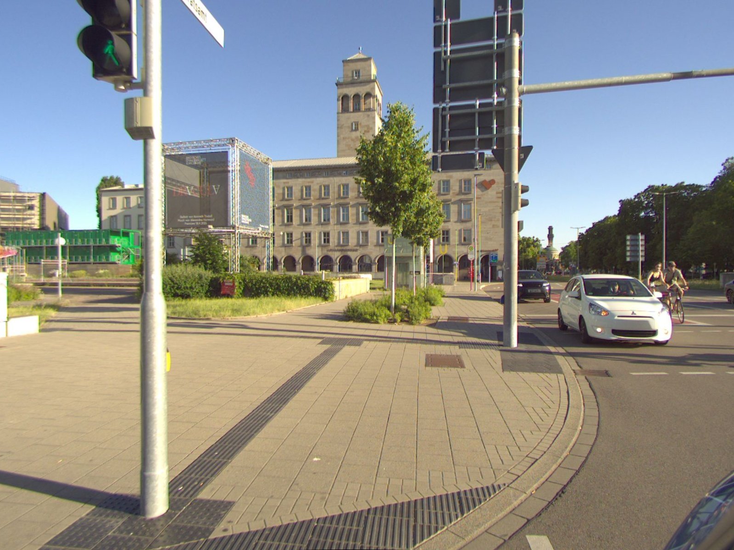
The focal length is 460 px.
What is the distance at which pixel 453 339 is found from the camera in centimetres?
1004

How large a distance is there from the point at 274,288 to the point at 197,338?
450 inches

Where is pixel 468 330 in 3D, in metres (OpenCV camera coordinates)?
(2.53, 1.32, 11.47)

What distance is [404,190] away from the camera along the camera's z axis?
13.8m

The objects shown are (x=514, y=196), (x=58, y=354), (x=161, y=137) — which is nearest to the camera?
(x=161, y=137)

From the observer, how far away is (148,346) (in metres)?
8.75

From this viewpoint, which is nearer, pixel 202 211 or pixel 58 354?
pixel 58 354

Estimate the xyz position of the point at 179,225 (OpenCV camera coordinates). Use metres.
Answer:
(-10.97, -2.79, 26.33)

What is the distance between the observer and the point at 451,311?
1631 centimetres

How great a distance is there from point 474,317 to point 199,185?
1870 cm

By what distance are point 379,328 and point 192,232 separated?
18.8 metres

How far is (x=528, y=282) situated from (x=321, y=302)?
11032 mm

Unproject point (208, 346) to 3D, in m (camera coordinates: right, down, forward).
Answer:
(-3.07, 1.33, 8.76)

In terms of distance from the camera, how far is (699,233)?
6883cm

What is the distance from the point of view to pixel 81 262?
256 ft

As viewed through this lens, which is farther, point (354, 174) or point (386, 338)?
point (354, 174)

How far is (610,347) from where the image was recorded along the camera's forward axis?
935cm

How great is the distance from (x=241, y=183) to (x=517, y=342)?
2082 cm

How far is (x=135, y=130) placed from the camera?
2.74 meters

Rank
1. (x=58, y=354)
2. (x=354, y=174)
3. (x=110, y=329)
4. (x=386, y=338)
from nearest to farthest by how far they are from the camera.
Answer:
(x=58, y=354) < (x=386, y=338) < (x=110, y=329) < (x=354, y=174)

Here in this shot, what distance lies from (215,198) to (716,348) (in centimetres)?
2364

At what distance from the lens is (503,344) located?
933 centimetres
